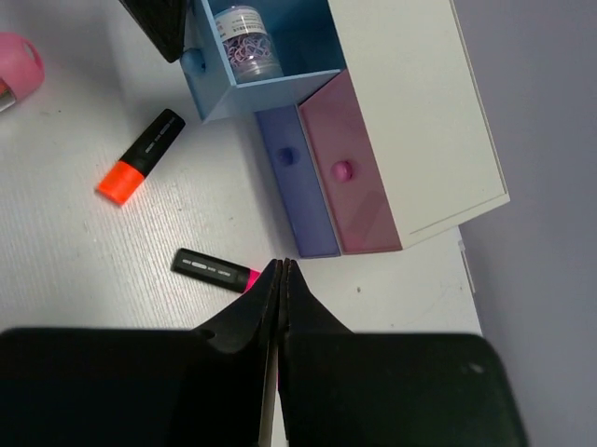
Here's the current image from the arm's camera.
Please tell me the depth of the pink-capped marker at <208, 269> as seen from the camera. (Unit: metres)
0.355 metres
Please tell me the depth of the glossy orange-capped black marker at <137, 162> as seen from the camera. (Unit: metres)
0.331 metres
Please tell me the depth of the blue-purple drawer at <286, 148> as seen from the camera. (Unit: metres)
0.386 metres
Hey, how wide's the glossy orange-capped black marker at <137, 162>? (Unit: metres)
0.026 metres
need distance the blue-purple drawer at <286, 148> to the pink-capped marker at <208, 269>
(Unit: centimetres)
14.9 centimetres
